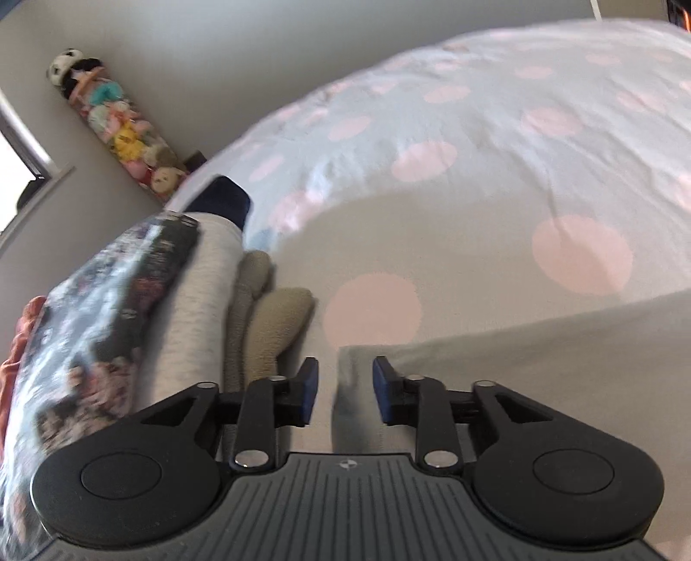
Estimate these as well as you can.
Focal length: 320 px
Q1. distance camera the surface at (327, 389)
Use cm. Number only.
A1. 19.7

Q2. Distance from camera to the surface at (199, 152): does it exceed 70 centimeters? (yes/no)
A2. yes

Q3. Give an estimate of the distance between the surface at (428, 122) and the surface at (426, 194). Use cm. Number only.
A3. 15.3

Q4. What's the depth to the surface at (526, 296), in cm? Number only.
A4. 17.2

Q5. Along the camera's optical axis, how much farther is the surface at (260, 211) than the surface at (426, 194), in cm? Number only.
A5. 12.8

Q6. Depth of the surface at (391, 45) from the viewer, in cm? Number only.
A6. 112.7

